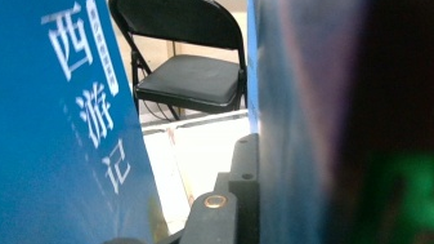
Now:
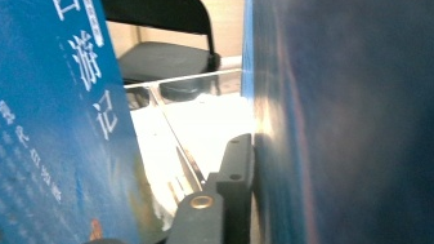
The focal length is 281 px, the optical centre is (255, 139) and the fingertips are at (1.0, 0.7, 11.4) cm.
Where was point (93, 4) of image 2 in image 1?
[109, 52]
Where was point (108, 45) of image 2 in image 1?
[125, 90]
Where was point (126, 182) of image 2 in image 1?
[137, 231]
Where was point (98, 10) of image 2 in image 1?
[115, 57]
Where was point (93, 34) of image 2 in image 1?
[107, 83]
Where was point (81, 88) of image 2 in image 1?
[88, 147]
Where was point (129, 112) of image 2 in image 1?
[146, 153]
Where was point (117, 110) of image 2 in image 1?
[132, 156]
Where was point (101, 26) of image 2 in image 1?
[117, 73]
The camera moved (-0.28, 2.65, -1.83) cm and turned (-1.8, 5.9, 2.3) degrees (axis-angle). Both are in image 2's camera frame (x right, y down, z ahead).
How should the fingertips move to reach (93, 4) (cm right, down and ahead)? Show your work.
In image 1: (109, 52)
Lens distortion: small
Without the rotation = (109, 52) rotated by (1.8, -5.9, -2.3) degrees = (64, 43)
Disparity in y = 43 - 4 = 39 px
Pixels from centre = 43 - 139 = -96 px
Depth = (focal length · move down - pixels from centre · move ahead) / disparity = (281 · 2.65 - (-96) · (-1.83)) / 39 = (744.65 - 175.68) / 39 = 568.97 / 39 = 14.6 cm
Right of the camera = (x - centre x) · depth / focal length = (93 - 255) · 14.6 / 281 = -8.4 cm
Down from the camera = (y - centre y) · depth / focal length = (4 - 139) · 14.6 / 281 = -7.0 cm
From the fingertips = (right, down, depth) - fingertips = (-8.4, -7.0, 14.6) - (1.0, 0.7, 11.4) = (-9.4, -7.7, 3.2) cm
Would closing now pinch that exact spot? no
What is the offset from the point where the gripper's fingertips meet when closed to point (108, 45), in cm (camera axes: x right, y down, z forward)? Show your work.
In image 1: (125, 90)
Lens distortion: small
Without the rotation = (125, 90) rotated by (1.8, -5.9, -2.3) degrees = (85, 84)
Disparity in y = 84 - 45 = 39 px
Pixels from centre = 84 - 139 = -55 px
Depth = (focal length · move down - pixels from centre · move ahead) / disparity = (281 · 2.65 - (-55) · (-1.83)) / 39 = (744.65 - 100.65) / 39 = 644 / 39 = 16.5 cm
Right of the camera = (x - centre x) · depth / focal length = (108 - 255) · 16.5 / 281 = -8.6 cm
Down from the camera = (y - centre y) · depth / focal length = (45 - 139) · 16.5 / 281 = -5.5 cm
From the fingertips = (right, down, depth) - fingertips = (-8.6, -5.5, 16.5) - (1.0, 0.7, 11.4) = (-9.6, -6.2, 5.1) cm
Would closing now pinch that exact spot? no
